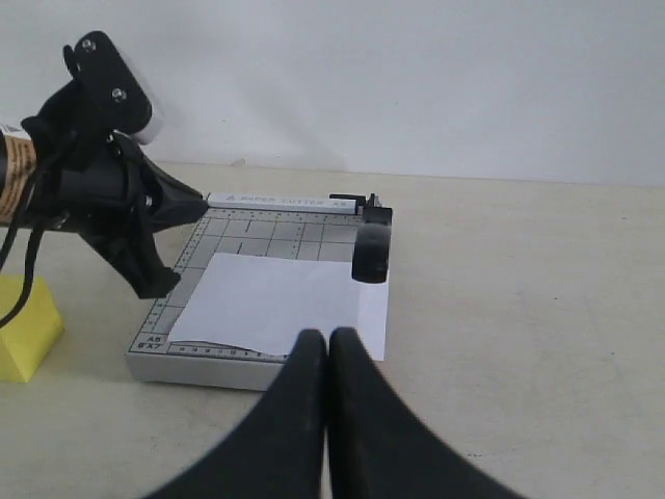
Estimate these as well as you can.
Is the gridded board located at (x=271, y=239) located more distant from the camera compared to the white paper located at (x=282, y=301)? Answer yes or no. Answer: Yes
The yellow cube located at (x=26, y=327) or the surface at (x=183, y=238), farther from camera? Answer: The surface at (x=183, y=238)
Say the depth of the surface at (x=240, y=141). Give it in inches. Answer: 27.6 in
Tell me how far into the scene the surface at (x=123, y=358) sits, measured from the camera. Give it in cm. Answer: 44.4 cm
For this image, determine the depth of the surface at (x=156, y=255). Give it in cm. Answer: 33.9 cm
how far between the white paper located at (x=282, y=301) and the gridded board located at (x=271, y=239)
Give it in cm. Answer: 9.3 cm
